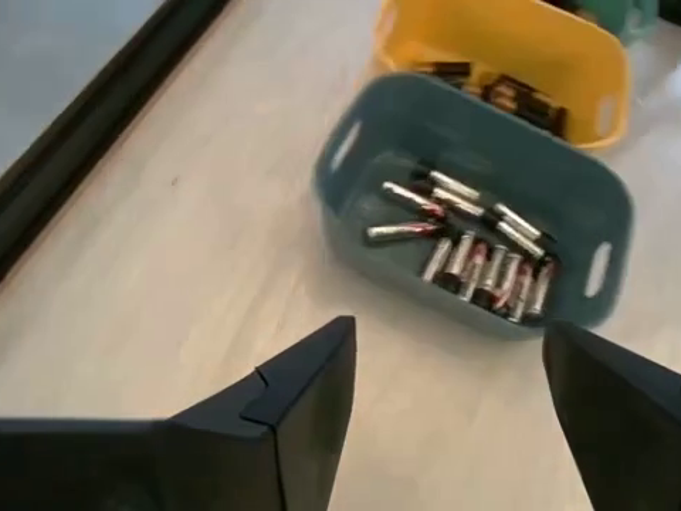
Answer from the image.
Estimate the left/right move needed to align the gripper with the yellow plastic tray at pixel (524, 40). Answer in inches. right: 3.0 inches
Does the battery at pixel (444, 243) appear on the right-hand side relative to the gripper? yes
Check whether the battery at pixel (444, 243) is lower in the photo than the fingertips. no
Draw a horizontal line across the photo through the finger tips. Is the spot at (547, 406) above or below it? below
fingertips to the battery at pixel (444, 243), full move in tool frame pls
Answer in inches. right: 0.6 inches, down: 1.0 inches, forward: 6.1 inches
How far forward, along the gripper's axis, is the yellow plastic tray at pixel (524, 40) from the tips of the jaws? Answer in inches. ~9.8 inches
